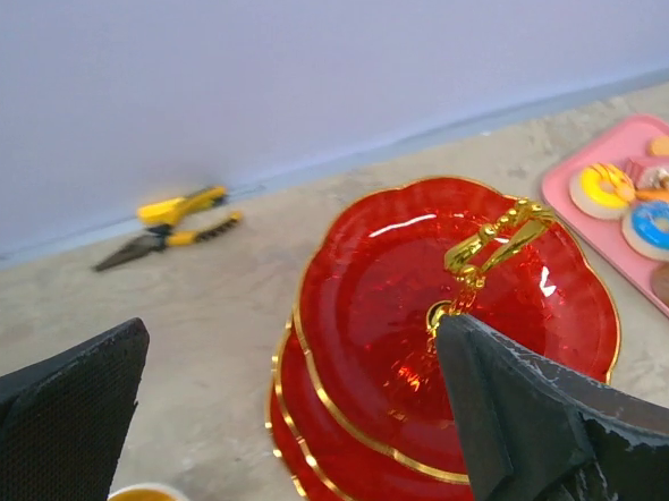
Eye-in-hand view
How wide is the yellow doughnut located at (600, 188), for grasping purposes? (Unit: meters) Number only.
0.063

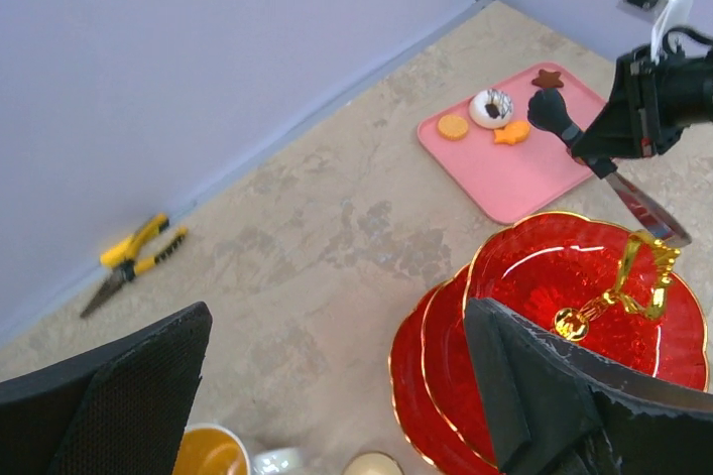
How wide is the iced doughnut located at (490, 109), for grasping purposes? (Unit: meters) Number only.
0.066

